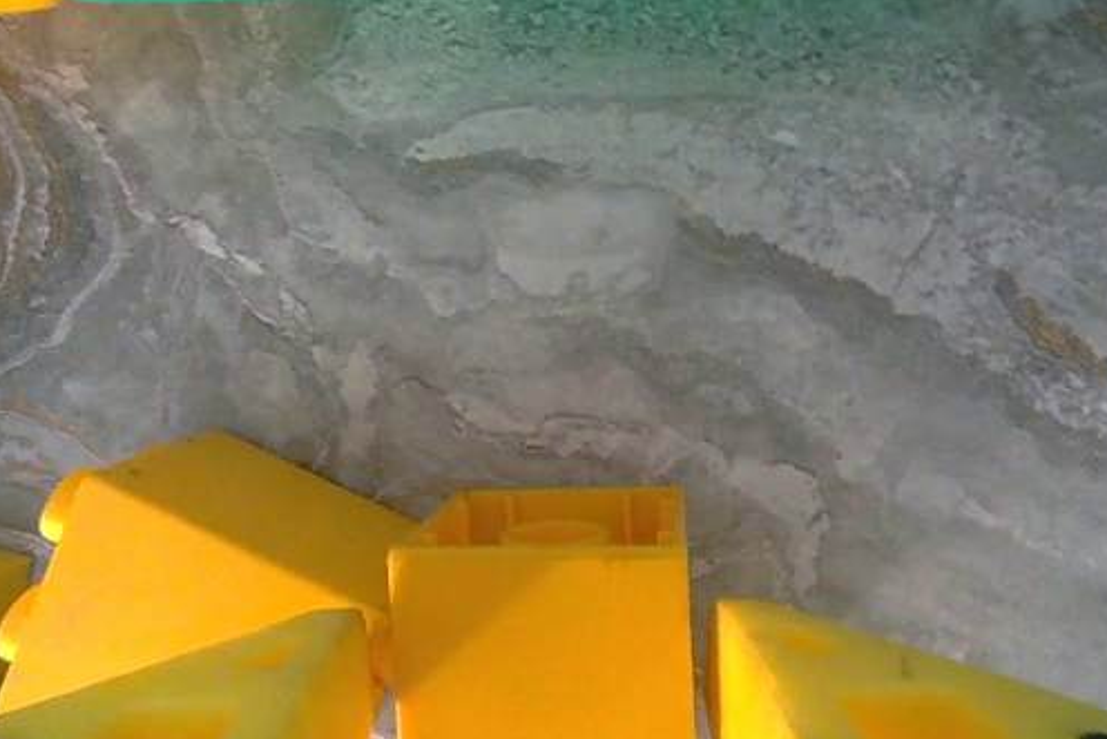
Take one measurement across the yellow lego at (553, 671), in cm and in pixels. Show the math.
Real size ≈ 3.1 cm
Edge pixels: (392, 676), (696, 667)
Apparent size = √((696 − 392)² + (676 − 667)²) = 304 px
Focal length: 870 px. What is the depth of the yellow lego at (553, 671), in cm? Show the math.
Distance = focal length × real size / apparent size = 870 × 3.1 / 304 = 8.9 cm
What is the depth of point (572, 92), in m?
0.121
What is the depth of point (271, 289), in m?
0.128
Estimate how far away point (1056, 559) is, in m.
0.111
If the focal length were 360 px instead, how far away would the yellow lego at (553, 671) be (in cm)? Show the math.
Distance = focal length × real size / apparent size = 360 × 3.1 / 304 = 3.7 cm
